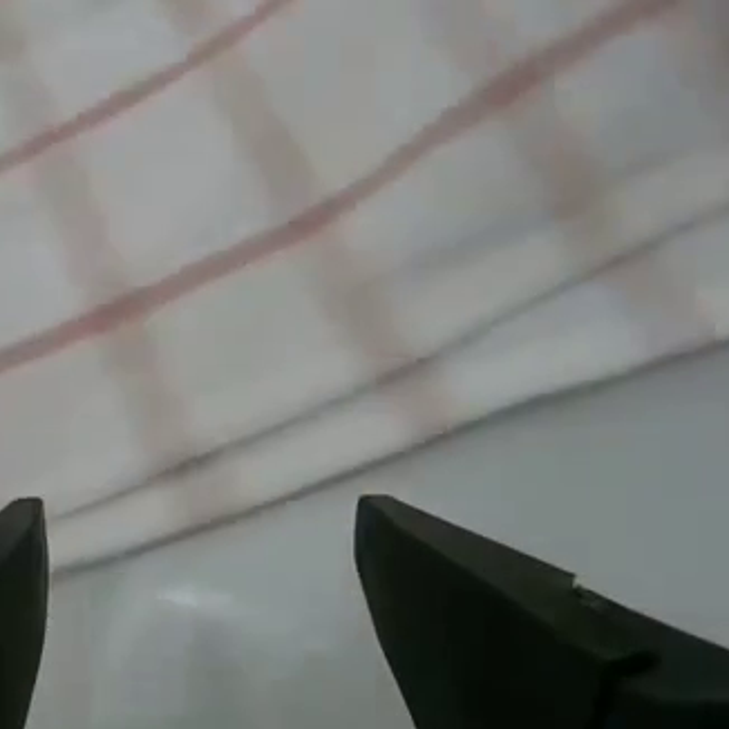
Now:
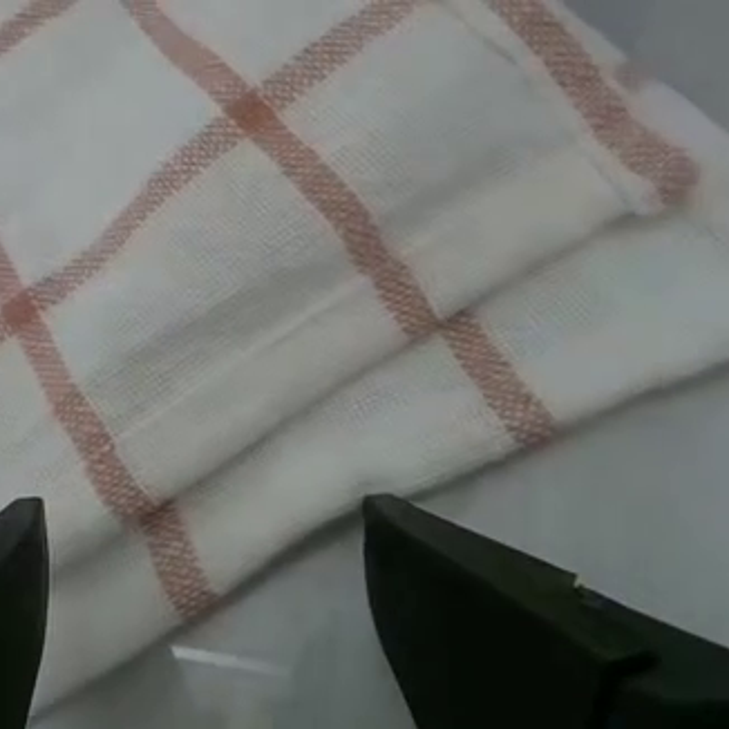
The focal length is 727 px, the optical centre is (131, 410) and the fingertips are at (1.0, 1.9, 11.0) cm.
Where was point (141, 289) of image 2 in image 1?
[406, 215]
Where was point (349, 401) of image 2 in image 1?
[557, 305]
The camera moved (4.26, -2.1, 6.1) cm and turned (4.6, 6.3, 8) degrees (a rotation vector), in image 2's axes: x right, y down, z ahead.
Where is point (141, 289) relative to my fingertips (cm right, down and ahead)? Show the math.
In image 1: (406, 215)
Lens distortion: small
With the camera's turn undone = (406, 215) rotated by (-4.6, -6.3, -8) degrees = (290, 253)
Parallax in x = 290 - 141 = 149 px
Pixels from centre = 290 - 131 = 159 px
Depth = (focal length * move right - pixels from centre * move ahead) / parallax = (727 * 4.26 - 159 * 6.1) / 149 = (3097.02 - 969.9) / 149 = 2127.12 / 149 = 14.3 cm
Right of the camera = (x - centre x) * depth / focal length = (141 - 131) * 14.3 / 727 = 0.2 cm
Down from the camera = (y - centre y) * depth / focal length = (289 - 410) * 14.3 / 727 = -2.4 cm
Offset = (right, down, depth) - fingertips = (0.2, -2.4, 14.3) - (1.0, 1.9, 11.0) = (-0.8, -4.3, 3.3) cm
Between the fingers? no
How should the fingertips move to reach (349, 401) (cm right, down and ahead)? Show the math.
In image 1: (557, 305)
Lens distortion: too large to triangulate
Estimated depth: about 12.2 cm
Right of the camera = (x - centre x) * depth / focal length = (349 - 131) * 12.2 / 727 = 3.7 cm
Down from the camera = (y - centre y) * depth / focal length = (401 - 410) * 12.2 / 727 = -0.2 cm
Offset = (right, down, depth) - fingertips = (3.7, -0.2, 12.2) - (1.0, 1.9, 11.0) = (2.7, -2.1, 1.2) cm
Between the fingers? no
